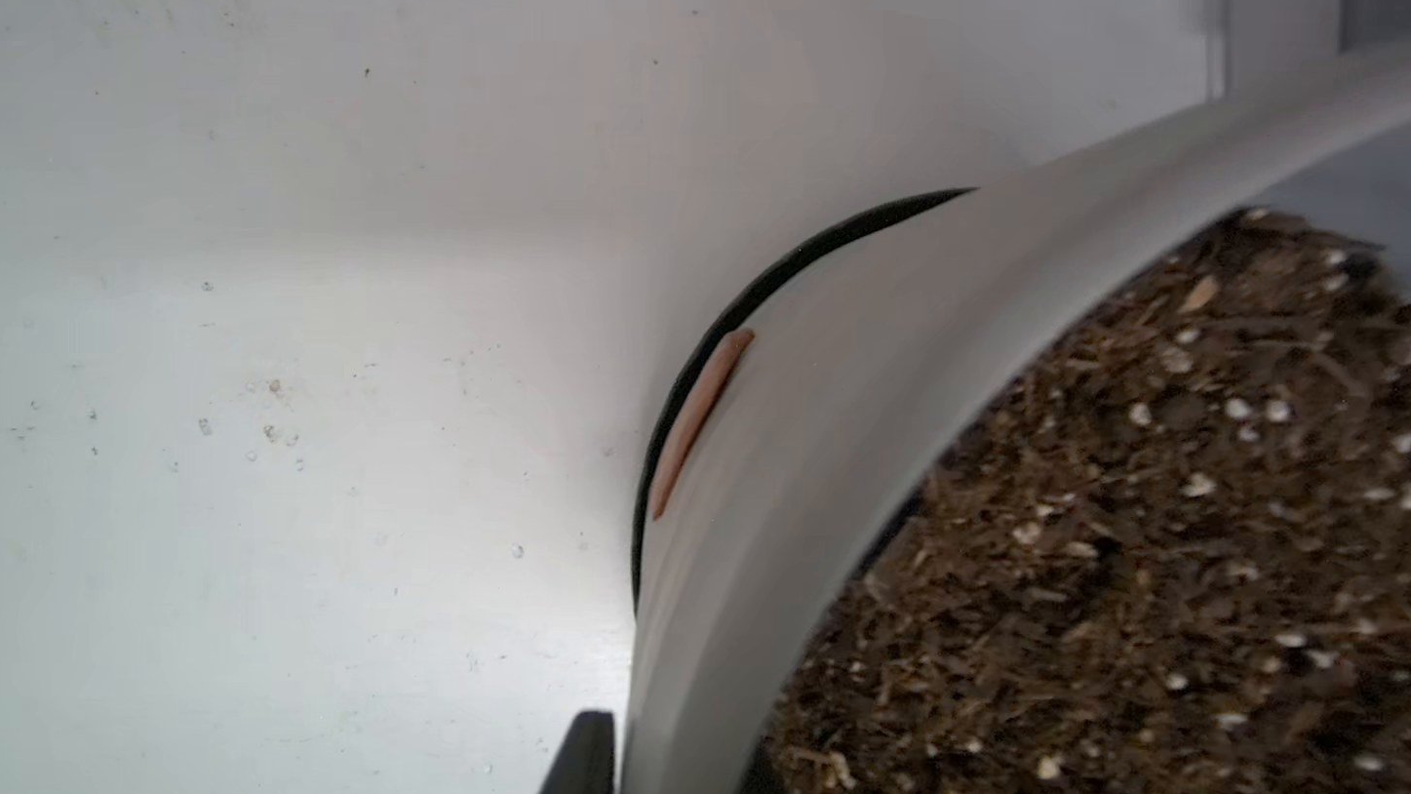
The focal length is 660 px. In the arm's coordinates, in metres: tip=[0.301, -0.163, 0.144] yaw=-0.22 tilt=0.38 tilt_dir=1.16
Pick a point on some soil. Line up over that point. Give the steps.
Soil: pixel (1097, 780)
Where the gripper would land: (669, 739)
Offset right in the image ≈ 0.107 m
Offset up in the image ≈ -0.048 m
Image right, in the arm's axes = (cos(yaw), sin(yaw)) = (cos(-0.22), sin(-0.22)) = (0.976, -0.218)
Image up, in the arm's axes = (-sin(yaw), cos(yaw)) = (0.218, 0.976)
Move = offset right × image right + offset up × image up = 0.107 × (0.976, -0.218) + (-0.048) × (0.218, 0.976) = (0.094, -0.070) m
Goal = tip + move = (0.301, -0.163) + (0.094, -0.070) = (0.395, -0.233) m
Length of the move = √(0.094² + (-0.070)²) = 0.117 m
Lined up before the move (within 0.02 m)? 0.117 ≥ 0.02, so no
